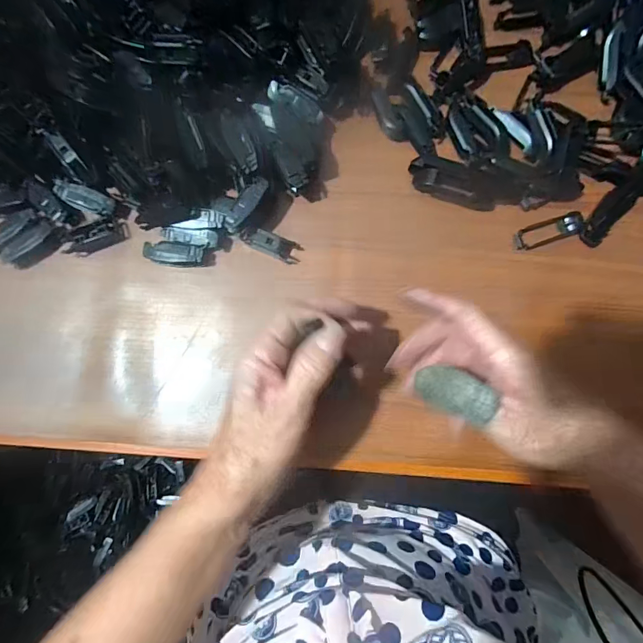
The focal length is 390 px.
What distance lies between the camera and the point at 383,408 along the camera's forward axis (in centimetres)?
31.8

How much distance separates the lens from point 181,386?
1.050 feet

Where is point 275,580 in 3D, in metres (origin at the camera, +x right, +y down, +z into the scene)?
(-0.041, 0.229, 0.348)

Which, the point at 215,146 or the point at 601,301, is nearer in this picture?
the point at 215,146

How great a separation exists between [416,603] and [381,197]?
0.321 metres

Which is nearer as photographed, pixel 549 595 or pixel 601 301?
pixel 601 301

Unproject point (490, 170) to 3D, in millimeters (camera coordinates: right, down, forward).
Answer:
(143, -127, 331)

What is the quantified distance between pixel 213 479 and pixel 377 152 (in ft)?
0.947

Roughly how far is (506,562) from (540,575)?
59 millimetres

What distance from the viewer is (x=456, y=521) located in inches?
15.93

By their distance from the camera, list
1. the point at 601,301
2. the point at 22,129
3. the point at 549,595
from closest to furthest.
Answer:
the point at 22,129 → the point at 601,301 → the point at 549,595

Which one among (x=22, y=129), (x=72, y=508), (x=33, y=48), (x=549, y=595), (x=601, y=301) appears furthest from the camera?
(x=72, y=508)

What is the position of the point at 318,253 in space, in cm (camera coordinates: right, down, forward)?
(-0.2, -5.8, 33.7)

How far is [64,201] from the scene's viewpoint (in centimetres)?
32.7

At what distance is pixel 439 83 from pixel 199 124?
8.24 inches

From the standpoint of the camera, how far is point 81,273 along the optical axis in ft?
1.121

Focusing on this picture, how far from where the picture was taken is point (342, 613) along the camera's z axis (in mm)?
285

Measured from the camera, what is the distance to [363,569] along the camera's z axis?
325mm

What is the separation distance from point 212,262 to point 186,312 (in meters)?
0.048

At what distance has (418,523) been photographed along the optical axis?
0.400m

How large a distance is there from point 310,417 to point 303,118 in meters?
0.242

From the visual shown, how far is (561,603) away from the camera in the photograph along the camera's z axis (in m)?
0.396

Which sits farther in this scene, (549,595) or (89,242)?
(549,595)
